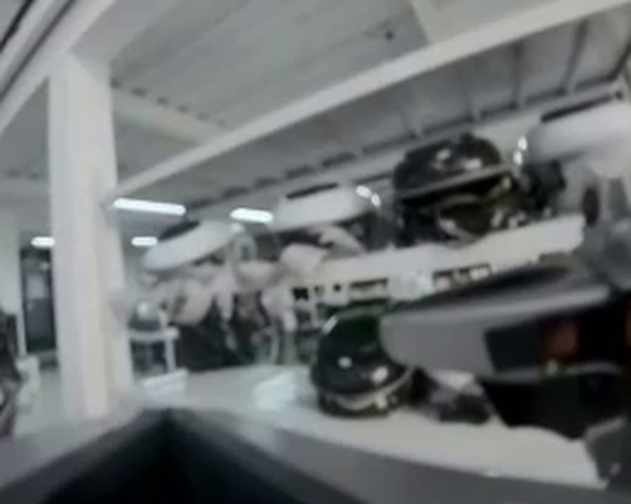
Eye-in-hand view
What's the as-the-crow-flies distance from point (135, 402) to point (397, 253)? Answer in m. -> 1.07 m
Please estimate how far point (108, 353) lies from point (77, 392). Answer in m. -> 0.22 m
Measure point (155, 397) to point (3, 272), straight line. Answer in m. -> 3.87 m
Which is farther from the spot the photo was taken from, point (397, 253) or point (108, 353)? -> Point (108, 353)
